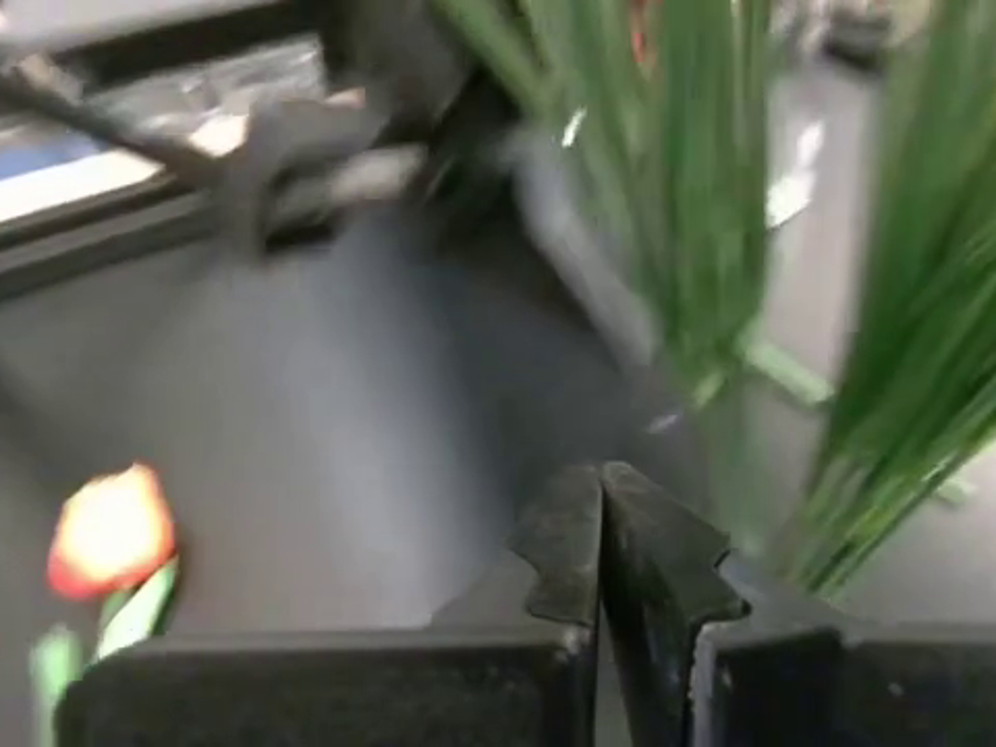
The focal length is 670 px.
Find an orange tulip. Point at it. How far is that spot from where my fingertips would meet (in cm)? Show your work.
Where the fingertips would meet: at (609, 487), depth ≈ 10.9 cm
Orange tulip: at (113, 546), depth ≈ 25.9 cm
Ahead = object depth - fingertip depth = 25.9 - 10.9 = 15.0 cm
Right of the fingertips ≈ -17.8 cm
Down from the fingertips ≈ 4.9 cm
Total distance = √(ahead² + right² + down²) = √(15.0² + (-17.8)² + 4.9²) = 23.8 cm
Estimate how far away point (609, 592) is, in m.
0.090
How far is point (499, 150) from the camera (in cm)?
19.8
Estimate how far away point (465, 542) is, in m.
0.277
